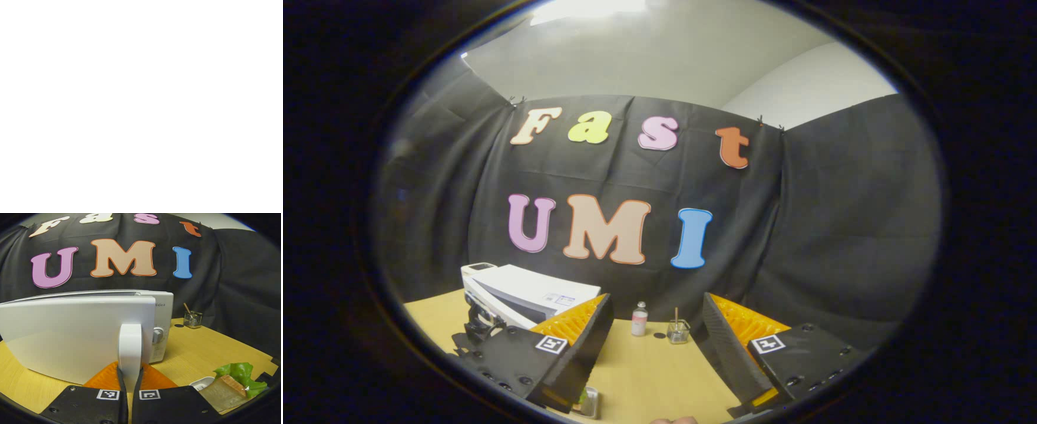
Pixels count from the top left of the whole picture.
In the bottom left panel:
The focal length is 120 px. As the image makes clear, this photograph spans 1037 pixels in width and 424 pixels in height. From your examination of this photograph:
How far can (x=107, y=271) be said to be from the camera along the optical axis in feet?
1.838

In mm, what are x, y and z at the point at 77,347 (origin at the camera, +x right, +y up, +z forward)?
(-91, -48, 151)

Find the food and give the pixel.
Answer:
[234,387]

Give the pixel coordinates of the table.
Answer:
[212, 351]

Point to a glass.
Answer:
(192, 319)

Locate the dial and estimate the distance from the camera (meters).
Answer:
(157, 335), 0.262 meters

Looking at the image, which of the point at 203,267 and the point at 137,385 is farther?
the point at 203,267

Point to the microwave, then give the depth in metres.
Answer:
[162, 306], 0.251 metres

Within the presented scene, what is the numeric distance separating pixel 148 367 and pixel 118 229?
0.736m

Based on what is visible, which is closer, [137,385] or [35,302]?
[137,385]

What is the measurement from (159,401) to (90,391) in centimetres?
5.0

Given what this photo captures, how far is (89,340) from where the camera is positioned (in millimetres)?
148

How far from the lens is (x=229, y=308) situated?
2.140 ft

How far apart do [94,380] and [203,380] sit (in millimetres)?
244

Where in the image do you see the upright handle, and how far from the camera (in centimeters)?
(130, 347), 11.5 centimeters

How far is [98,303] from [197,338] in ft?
1.634

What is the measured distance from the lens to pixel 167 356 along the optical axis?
1.201ft

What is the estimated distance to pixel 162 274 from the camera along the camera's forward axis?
2.120ft

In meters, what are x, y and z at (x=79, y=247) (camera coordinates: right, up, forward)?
(-0.308, 0.422, 0.461)

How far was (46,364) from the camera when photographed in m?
0.164

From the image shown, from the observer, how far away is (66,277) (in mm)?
501

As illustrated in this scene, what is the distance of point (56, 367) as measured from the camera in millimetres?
166
